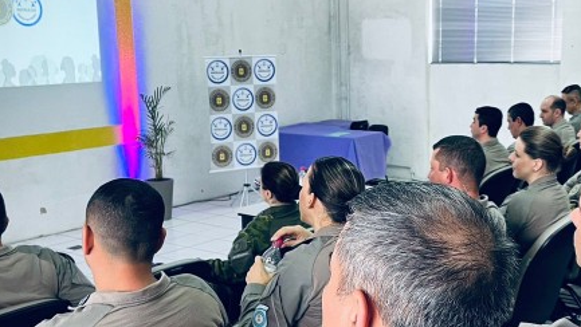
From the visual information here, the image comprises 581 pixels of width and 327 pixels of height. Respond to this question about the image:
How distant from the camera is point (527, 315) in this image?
306 cm

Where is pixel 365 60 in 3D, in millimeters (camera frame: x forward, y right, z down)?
(9384, 973, -1317)

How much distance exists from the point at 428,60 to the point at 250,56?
225 cm

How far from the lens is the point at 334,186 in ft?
8.60

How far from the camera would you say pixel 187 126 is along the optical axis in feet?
26.3

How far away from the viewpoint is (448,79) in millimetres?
8720

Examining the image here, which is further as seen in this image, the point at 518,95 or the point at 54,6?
the point at 518,95

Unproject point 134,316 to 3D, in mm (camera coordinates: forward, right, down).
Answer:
(1825, -377, 377)

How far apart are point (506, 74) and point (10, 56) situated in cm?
513

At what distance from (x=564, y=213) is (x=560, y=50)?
194 inches

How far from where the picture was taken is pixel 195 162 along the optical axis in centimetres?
815

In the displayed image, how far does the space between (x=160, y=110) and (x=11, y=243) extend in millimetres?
2058

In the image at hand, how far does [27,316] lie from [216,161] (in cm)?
553

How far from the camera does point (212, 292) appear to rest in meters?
2.14

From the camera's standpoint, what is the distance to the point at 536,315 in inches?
123

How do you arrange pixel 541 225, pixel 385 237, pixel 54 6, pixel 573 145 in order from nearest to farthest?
pixel 385 237
pixel 541 225
pixel 573 145
pixel 54 6

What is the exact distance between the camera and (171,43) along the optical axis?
7.79 m

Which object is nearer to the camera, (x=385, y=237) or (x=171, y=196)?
(x=385, y=237)

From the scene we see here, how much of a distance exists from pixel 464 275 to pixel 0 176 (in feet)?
20.3

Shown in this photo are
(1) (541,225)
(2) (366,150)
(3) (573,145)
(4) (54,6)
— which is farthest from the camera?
(2) (366,150)

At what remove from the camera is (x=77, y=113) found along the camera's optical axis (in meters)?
7.04

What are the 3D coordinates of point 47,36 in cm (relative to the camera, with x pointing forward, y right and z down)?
(675, -210, -110)
